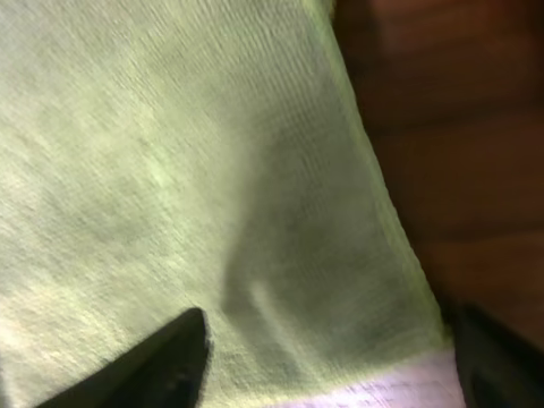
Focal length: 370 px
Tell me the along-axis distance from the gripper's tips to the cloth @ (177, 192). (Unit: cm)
around 2.9 centimetres
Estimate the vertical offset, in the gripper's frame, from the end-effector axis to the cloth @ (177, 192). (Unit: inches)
1.1 inches up
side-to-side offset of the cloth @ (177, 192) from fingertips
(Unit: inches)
1.8 inches to the left
